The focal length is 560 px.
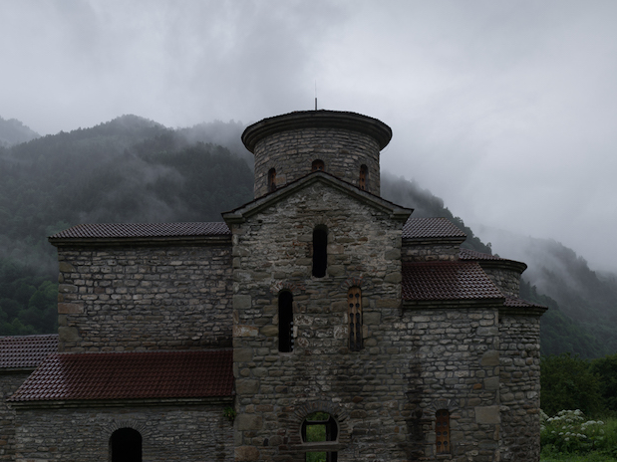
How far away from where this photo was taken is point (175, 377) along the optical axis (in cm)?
1353

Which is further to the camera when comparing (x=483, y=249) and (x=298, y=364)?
(x=483, y=249)

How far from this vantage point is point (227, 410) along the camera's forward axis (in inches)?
516

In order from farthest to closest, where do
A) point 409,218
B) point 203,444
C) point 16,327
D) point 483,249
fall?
point 483,249, point 16,327, point 409,218, point 203,444

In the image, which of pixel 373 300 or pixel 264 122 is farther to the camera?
pixel 264 122

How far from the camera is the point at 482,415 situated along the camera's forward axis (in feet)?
44.5

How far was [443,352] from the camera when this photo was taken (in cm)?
1368

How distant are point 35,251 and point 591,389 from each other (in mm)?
65956

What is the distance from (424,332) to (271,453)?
466 cm

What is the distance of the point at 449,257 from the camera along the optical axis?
51.3 ft

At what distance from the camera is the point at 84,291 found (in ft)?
48.5

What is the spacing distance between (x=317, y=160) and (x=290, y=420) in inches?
299

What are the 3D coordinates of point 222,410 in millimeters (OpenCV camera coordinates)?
(-2049, 4298, 13113)

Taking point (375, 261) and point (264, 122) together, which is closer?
point (375, 261)

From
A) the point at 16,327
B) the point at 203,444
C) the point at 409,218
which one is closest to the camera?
the point at 203,444

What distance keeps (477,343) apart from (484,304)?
956mm

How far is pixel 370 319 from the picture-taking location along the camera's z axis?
44.8 feet

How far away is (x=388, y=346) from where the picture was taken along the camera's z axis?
13617mm

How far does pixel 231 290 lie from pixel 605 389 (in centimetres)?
3690

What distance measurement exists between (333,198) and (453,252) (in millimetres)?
3874

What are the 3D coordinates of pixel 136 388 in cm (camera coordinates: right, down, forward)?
(-416, 382, 1313)

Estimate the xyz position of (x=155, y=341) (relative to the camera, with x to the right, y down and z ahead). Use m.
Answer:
(-4.15, 3.00, 14.88)

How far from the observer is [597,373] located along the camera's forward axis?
4307 centimetres
